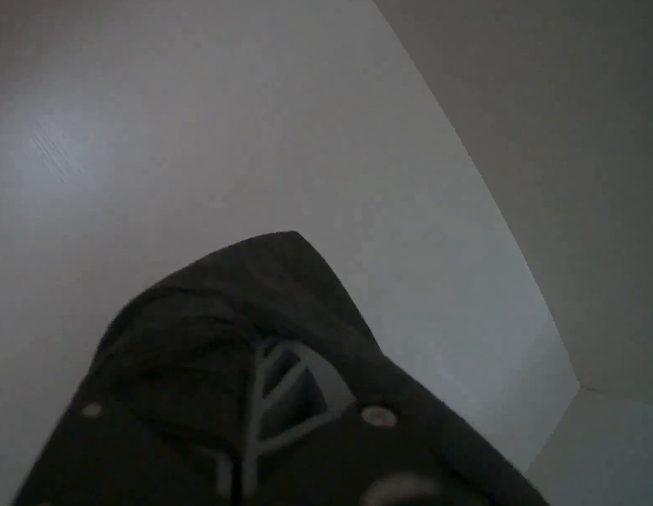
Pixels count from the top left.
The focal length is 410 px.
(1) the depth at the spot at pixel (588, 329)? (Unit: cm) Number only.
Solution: 61.1
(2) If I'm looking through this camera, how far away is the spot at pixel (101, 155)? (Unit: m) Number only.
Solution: 0.320
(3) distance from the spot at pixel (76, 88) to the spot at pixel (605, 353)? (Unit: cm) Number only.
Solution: 76.5
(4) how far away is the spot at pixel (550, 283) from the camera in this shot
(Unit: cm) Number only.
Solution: 60.4
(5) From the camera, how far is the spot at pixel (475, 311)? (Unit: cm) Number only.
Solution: 55.9
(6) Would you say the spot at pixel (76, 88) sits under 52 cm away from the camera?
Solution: yes
